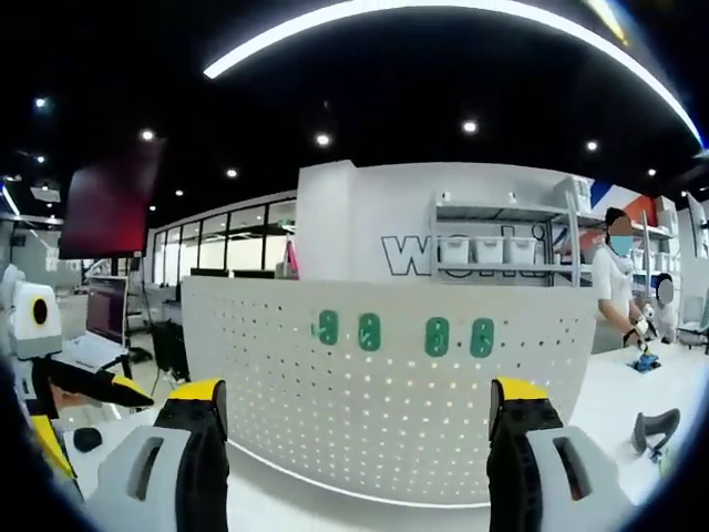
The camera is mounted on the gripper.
### Tell me if the spot at pixel (x=338, y=172) is farther away than the green hooks at (x=437, y=336). Return JSON.
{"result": true}

### Which of the two, the spot at pixel (x=259, y=220) or the spot at pixel (x=424, y=182), is further from the camera? Return JSON.
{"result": "spot at pixel (x=259, y=220)"}

### How far apart, point to point, are the spot at pixel (x=424, y=182) and the green hooks at (x=437, y=336) in feet? Return JSON.
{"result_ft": 8.9}

### the spot at pixel (x=268, y=255) or the spot at pixel (x=329, y=242) nearer to camera
Return JSON.
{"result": "spot at pixel (x=329, y=242)"}

### What is the distance between the camera and the spot at pixel (x=532, y=280) in feet? Return JSON.
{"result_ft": 7.1}

### Estimate how far from the lens the spot at pixel (x=301, y=461) is. Use feet. Return JSON.
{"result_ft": 1.0}

